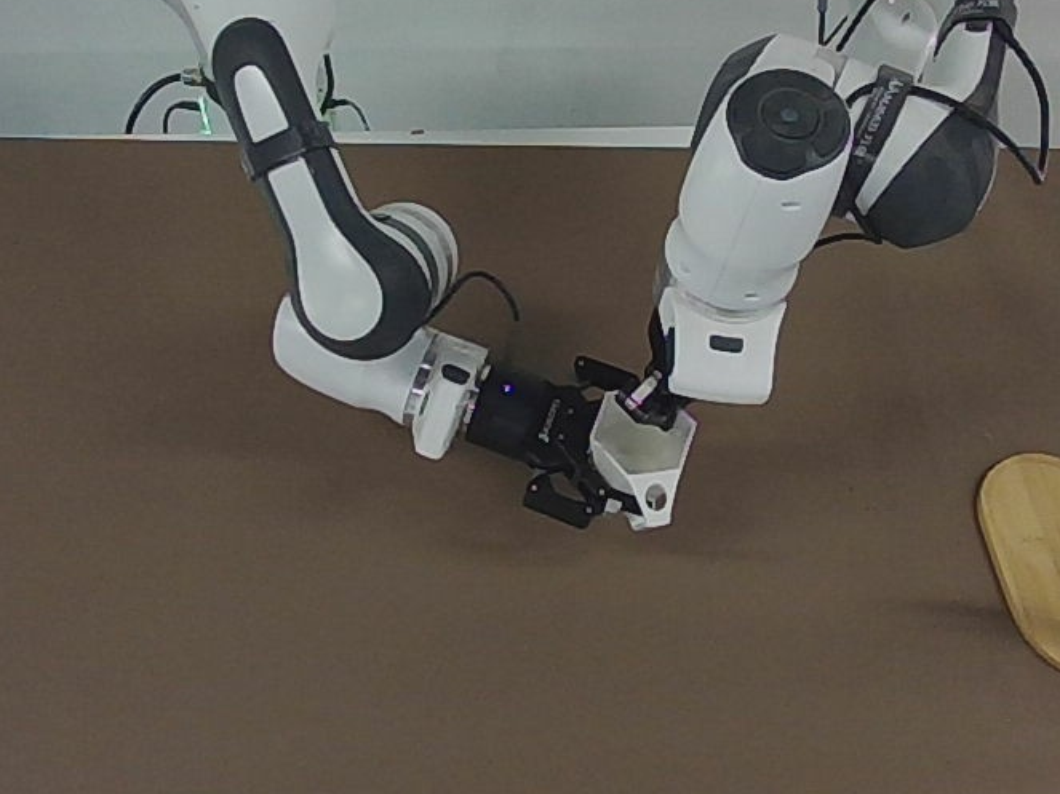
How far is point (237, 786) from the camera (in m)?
0.80
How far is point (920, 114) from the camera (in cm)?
59.0
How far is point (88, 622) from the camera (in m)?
0.88
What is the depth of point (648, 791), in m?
0.81
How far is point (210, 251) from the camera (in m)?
1.13
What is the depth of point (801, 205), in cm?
53.9
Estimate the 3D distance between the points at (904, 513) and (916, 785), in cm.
25.0
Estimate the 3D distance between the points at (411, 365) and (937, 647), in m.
0.53
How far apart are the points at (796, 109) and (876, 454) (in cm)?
55.5
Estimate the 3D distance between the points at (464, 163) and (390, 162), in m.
0.09
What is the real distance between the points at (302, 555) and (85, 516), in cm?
21.6
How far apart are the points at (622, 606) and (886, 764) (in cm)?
25.3
